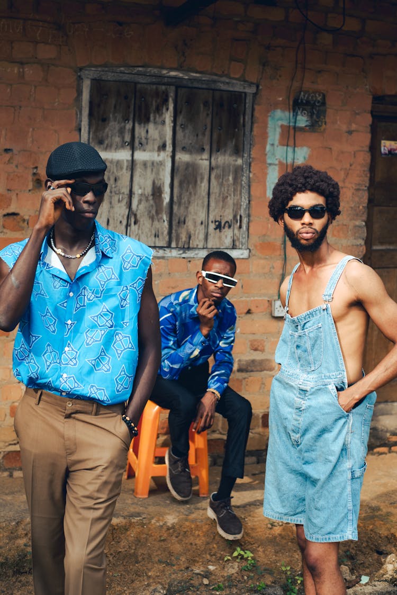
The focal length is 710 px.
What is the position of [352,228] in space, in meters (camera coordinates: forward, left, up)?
(5.77, -1.25, 0.56)

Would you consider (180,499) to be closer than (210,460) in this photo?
Yes

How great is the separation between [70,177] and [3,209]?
2280mm

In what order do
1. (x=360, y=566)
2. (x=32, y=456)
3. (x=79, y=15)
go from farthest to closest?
(x=79, y=15), (x=360, y=566), (x=32, y=456)

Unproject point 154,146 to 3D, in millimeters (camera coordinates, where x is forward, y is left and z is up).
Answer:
(5293, 331, 1127)

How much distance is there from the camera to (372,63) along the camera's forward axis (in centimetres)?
567

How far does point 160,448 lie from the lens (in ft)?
17.0

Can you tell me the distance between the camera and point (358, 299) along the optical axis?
9.70ft

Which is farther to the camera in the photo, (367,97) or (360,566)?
(367,97)

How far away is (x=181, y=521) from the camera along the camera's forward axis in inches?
177

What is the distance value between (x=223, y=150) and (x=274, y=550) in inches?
115

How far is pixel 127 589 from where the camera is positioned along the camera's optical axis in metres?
3.85

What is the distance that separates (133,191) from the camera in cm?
529

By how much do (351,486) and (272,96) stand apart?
342 cm

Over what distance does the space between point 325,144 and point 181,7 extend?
158cm

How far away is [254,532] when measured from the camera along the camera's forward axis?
4445mm

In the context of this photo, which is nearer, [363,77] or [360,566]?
[360,566]

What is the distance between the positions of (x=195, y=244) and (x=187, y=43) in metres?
1.48

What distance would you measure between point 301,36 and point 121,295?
11.3ft

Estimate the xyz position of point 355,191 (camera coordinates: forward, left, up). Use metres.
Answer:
(5.72, -1.27, 0.85)

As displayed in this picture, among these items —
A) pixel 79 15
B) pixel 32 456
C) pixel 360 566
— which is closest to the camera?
pixel 32 456

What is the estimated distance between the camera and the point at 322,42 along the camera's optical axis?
18.2 feet

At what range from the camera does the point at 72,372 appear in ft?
9.15
